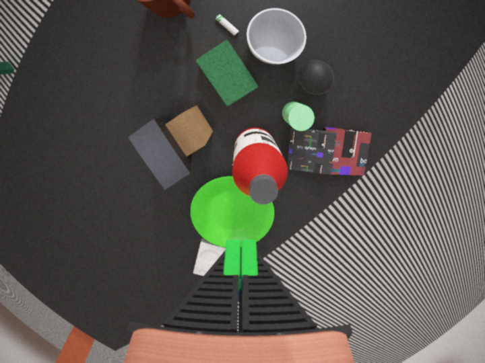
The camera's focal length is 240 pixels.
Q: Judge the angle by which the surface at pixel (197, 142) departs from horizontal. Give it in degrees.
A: 1
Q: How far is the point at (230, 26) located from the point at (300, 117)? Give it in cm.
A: 18.4
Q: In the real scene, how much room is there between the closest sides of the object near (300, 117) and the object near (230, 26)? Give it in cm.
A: 14.4
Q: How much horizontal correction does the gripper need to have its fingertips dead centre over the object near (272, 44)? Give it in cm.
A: 18.3
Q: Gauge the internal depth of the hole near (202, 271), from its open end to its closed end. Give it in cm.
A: 0.5
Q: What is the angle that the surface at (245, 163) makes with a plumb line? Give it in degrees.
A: 31
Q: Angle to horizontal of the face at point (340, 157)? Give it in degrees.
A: 0
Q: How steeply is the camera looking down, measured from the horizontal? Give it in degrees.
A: 67
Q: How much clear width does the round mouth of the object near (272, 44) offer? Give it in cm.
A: 7.9
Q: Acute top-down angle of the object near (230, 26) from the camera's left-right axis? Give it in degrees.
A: 45
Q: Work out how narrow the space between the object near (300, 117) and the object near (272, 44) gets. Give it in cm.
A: 6.5
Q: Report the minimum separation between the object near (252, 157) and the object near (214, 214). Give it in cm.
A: 1.8
